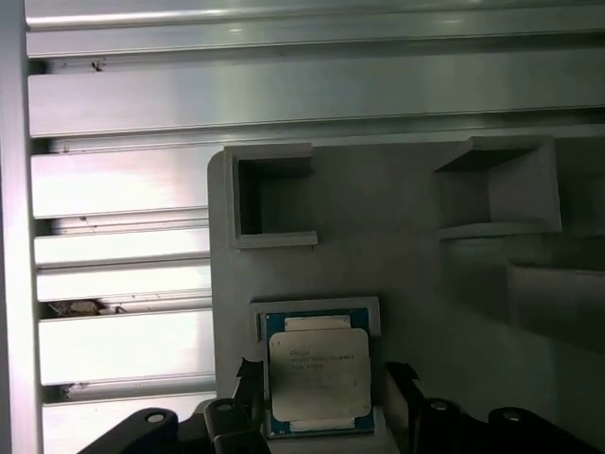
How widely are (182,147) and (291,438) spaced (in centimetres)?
14.4

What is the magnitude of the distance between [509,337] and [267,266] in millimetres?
121

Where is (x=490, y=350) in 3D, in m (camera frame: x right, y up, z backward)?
(0.090, -0.056, -0.178)

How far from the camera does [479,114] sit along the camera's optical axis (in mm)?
189

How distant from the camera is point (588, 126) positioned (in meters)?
0.191

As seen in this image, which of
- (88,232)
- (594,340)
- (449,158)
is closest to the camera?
(594,340)

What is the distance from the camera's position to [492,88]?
0.618 ft

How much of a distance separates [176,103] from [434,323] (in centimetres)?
16.4

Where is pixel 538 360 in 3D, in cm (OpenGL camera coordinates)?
(11.4, -6.2, -17.8)

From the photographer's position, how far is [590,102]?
0.622ft

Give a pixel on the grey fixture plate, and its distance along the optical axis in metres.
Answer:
(406, 274), 0.177 metres

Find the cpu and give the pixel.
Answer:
(319, 374)

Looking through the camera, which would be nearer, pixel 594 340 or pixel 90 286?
pixel 594 340

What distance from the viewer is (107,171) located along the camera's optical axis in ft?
0.595

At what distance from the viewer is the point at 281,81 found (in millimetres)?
186

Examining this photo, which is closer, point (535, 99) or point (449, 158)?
point (449, 158)

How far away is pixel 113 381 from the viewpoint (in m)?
0.179

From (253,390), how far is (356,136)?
0.414ft

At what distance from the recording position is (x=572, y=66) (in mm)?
190
